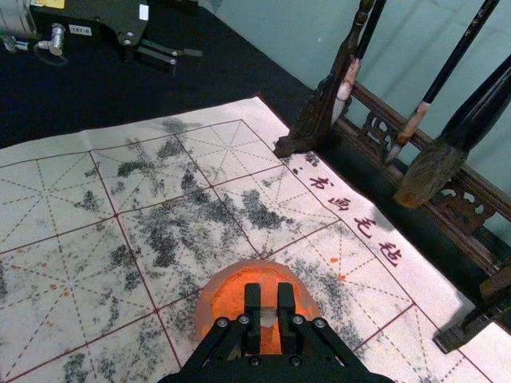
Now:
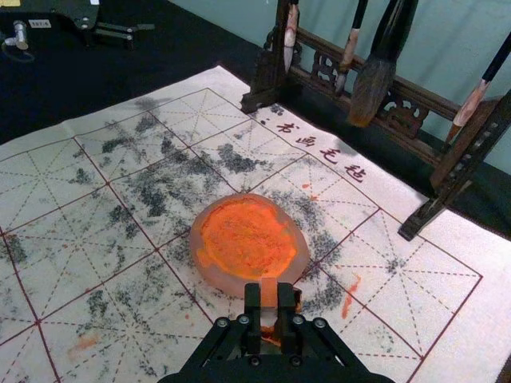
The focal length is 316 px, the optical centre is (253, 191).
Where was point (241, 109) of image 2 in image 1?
[274, 152]
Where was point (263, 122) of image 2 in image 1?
[295, 171]
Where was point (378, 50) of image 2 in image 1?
[451, 135]
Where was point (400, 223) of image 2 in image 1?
[436, 327]
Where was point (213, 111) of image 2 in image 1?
[244, 148]
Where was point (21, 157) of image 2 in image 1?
[29, 165]
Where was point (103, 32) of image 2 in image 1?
[145, 51]
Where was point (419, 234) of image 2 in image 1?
[458, 349]
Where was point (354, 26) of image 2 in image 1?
[424, 100]
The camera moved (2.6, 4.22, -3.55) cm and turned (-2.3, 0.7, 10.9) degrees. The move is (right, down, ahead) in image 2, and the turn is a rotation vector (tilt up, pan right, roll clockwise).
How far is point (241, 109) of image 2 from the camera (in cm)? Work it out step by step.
Match in image 1: (274, 152)
Lens distortion: small
Without the rotation = (274, 152) rotated by (2.3, -0.7, -10.9) degrees = (261, 136)
Disparity in y = 136 - 109 = 27 px
Pixels from centre = 136 - 191 = -55 px
Depth = (focal length * move down - pixels from centre * move ahead) / disparity = (316 * 4.22 - (-55) * (-3.55)) / 27 = (1333.52 - 195.25) / 27 = 1138.27 / 27 = 42.2 cm
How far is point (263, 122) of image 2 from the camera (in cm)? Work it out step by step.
Match in image 1: (295, 171)
Lens distortion: small
Without the rotation = (295, 171) rotated by (2.3, -0.7, -10.9) degrees = (286, 151)
Disparity in y = 151 - 122 = 29 px
Pixels from centre = 151 - 191 = -40 px
Depth = (focal length * move down - pixels from centre * move ahead) / disparity = (316 * 4.22 - (-40) * (-3.55)) / 29 = (1333.52 - 142) / 29 = 1191.52 / 29 = 41.1 cm
